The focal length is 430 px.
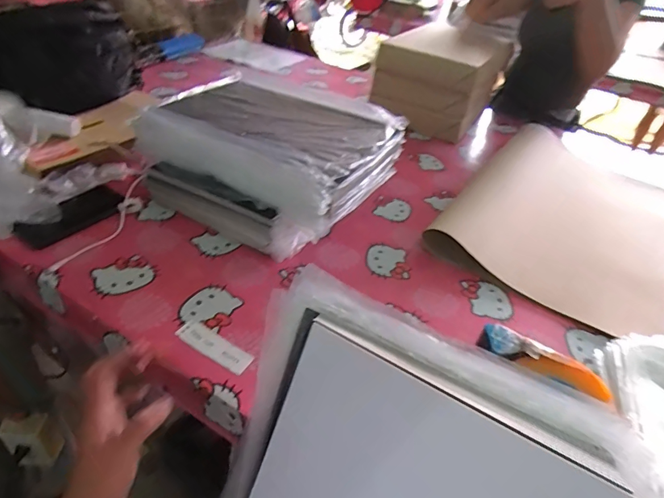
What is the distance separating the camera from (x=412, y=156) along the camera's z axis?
1.02m

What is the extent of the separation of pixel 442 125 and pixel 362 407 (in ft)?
2.77

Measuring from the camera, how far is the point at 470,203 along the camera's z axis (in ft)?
2.51

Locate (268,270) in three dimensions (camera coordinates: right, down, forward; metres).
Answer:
(-0.099, 0.033, 0.663)

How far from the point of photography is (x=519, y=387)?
36.1 centimetres

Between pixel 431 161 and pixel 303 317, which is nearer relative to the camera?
pixel 303 317

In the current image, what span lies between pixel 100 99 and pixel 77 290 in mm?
488

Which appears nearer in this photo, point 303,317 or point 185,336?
point 303,317

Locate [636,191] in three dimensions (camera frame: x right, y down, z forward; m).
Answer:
(0.650, -0.122, 0.927)

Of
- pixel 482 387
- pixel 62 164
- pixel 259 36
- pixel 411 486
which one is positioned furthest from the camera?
pixel 259 36

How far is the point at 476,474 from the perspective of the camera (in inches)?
15.16

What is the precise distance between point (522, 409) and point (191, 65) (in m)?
1.38

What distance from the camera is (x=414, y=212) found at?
831mm

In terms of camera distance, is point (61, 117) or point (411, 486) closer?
point (411, 486)

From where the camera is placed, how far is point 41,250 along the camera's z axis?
0.65m

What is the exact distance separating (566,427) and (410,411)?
12.8 cm

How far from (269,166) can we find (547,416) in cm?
51.6

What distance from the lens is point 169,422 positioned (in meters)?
0.98

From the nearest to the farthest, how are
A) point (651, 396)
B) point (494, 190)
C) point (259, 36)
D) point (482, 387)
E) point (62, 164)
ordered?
point (482, 387) → point (651, 396) → point (62, 164) → point (494, 190) → point (259, 36)

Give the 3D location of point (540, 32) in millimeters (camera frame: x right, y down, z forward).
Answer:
(625, -649, 1296)

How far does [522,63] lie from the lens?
1.36m

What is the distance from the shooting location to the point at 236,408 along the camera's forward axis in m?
0.49

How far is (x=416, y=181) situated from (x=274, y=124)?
0.34 metres
